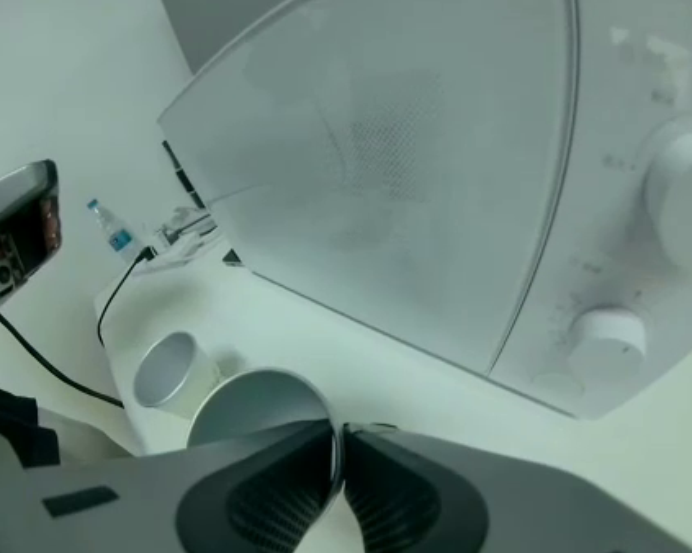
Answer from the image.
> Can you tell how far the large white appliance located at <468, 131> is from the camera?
8.2 centimeters
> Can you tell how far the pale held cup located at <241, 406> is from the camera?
11.9 centimeters
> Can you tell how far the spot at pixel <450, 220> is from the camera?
11.3 centimeters
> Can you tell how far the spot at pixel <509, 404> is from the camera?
16.9 centimeters
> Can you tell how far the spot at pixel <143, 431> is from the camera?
21.2 centimeters
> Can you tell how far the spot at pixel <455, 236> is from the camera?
11.8 centimeters
